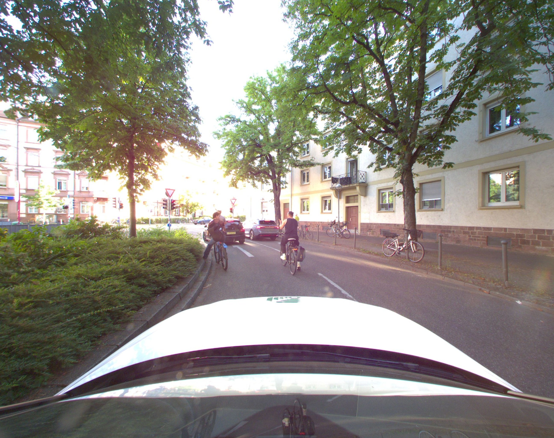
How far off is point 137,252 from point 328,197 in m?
17.1

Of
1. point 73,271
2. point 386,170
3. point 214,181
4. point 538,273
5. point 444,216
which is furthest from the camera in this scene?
point 214,181

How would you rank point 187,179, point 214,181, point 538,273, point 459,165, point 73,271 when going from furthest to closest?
point 214,181 → point 187,179 → point 459,165 → point 538,273 → point 73,271

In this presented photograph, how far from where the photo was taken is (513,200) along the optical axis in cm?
876

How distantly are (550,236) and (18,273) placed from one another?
13907mm

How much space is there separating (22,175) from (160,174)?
133 feet

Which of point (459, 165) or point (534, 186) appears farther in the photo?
point (459, 165)

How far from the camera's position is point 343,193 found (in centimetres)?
1800

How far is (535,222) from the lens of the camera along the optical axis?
7677 mm

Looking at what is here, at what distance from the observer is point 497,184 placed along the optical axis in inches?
365

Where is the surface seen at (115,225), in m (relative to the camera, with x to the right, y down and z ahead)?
(-7.37, 0.34, 9.22)

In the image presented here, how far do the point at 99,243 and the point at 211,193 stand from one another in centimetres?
6089

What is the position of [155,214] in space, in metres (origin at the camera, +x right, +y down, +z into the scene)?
(-27.12, -0.75, 44.97)

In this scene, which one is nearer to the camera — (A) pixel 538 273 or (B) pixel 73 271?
(B) pixel 73 271

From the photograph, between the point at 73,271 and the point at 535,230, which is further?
the point at 535,230

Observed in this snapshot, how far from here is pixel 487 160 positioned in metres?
9.11

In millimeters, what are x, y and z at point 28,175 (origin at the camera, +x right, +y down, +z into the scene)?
(-39421, -6581, 32398)

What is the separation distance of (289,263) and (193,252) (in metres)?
2.83

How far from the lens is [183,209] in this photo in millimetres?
48683

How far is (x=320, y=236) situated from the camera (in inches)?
611

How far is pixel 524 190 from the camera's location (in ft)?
26.1

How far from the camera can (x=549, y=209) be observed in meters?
7.32

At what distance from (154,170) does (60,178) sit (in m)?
38.0
